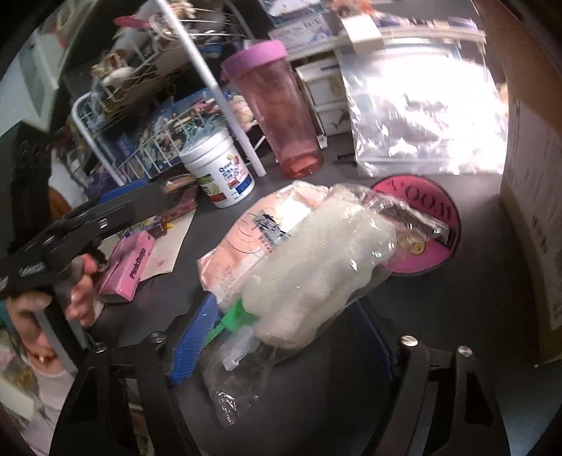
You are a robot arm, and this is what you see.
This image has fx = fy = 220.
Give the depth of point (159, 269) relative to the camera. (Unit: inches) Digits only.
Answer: 10.0
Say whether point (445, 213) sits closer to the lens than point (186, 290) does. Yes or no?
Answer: yes
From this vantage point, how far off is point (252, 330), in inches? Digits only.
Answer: 4.4
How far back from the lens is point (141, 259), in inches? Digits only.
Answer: 10.6
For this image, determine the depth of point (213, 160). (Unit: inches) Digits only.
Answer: 9.4
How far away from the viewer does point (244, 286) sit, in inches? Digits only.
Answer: 4.9
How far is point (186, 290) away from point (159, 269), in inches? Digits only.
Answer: 3.1
